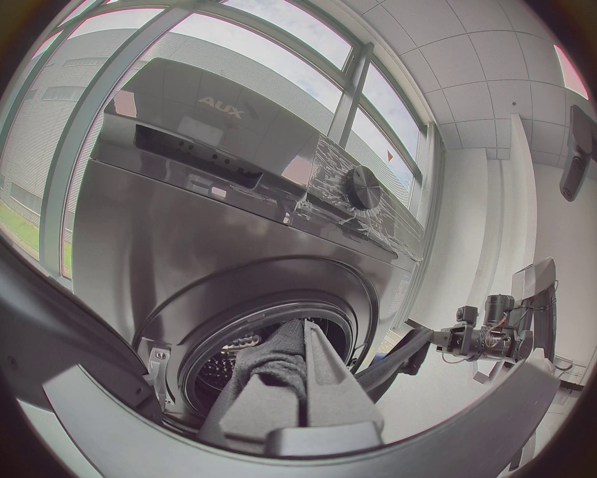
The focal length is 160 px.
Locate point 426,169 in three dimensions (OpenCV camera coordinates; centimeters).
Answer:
(161.2, -87.5, 160.3)

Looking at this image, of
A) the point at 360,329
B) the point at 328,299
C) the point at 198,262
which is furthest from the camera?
the point at 360,329

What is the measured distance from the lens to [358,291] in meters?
0.259

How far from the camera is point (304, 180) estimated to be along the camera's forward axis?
6.11 inches

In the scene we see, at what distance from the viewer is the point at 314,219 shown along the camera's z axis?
6.92 inches

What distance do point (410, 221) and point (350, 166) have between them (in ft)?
0.693

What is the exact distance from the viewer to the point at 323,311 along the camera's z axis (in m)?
0.220

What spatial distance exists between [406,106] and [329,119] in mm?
1425

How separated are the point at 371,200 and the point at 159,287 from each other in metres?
0.255

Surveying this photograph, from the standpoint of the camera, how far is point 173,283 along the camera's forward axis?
0.123 m

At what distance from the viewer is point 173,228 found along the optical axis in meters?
0.115

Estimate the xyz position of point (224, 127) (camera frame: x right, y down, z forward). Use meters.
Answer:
(-0.062, -0.093, 0.111)

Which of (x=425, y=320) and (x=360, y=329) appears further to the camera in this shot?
(x=425, y=320)

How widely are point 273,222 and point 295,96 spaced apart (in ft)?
3.973

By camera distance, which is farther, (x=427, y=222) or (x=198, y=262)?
(x=427, y=222)

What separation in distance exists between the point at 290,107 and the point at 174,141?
3.676 ft

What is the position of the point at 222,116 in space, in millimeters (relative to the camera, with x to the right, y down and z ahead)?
(-64, -104, 109)

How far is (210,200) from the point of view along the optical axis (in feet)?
0.410

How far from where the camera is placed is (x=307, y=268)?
0.196 m

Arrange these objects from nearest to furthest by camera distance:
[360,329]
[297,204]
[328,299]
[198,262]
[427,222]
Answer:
[198,262], [297,204], [328,299], [360,329], [427,222]

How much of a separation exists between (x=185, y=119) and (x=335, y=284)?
0.258 metres

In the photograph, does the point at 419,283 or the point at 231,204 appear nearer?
the point at 231,204

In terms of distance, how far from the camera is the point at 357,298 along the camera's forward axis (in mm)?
263
